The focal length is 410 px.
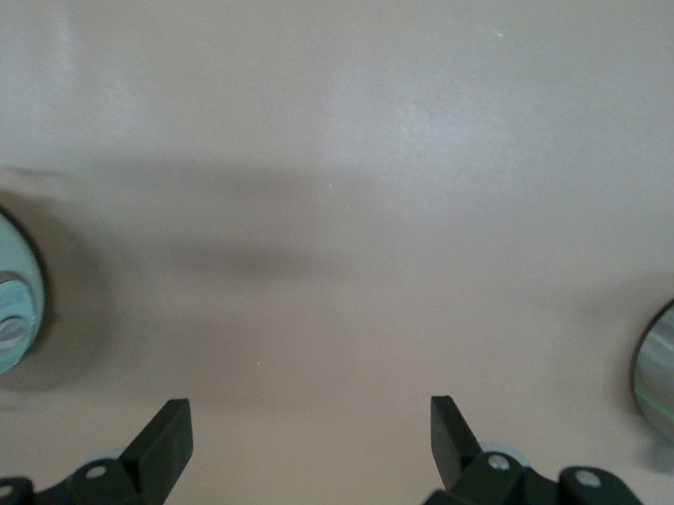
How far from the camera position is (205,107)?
443 mm

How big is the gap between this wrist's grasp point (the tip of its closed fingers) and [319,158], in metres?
0.333

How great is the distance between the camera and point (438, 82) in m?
0.430

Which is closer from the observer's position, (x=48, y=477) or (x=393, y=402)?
(x=393, y=402)

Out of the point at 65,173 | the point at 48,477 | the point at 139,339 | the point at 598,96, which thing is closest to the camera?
the point at 598,96

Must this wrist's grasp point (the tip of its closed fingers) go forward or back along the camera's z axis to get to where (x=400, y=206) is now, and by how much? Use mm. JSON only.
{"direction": "forward", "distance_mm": 298}

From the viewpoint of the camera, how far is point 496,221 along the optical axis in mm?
463

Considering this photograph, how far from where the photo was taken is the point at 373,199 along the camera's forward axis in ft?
1.513

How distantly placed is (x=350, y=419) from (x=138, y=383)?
27.9 centimetres

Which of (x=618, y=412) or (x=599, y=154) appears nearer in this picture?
(x=599, y=154)

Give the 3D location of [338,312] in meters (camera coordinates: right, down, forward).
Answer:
(-0.001, 0.071, 0.495)

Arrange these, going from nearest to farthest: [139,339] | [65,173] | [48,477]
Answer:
[65,173]
[139,339]
[48,477]

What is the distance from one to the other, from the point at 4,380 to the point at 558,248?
28.28 inches

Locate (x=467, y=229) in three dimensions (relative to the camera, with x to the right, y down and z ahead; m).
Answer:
(0.146, -0.028, 0.466)

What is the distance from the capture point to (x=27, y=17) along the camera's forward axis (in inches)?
16.84

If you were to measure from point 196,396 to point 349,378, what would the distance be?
20.1 cm

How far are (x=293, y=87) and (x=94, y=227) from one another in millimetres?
286

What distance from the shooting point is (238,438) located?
1.775 ft

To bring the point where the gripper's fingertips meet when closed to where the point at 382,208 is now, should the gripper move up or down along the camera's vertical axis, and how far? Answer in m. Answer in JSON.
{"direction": "up", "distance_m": 0.111}

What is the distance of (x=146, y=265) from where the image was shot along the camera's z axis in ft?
1.601

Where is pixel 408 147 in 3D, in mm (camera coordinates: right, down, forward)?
(75, -117, 447)

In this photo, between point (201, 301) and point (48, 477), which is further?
point (48, 477)

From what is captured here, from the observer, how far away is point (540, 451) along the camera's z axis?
0.533 meters

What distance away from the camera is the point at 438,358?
505mm

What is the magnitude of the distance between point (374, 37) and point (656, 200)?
36.1 centimetres

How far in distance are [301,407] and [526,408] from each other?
288 millimetres

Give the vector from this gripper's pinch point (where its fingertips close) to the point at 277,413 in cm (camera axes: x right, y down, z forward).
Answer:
(-7.0, 14.9, 36.7)
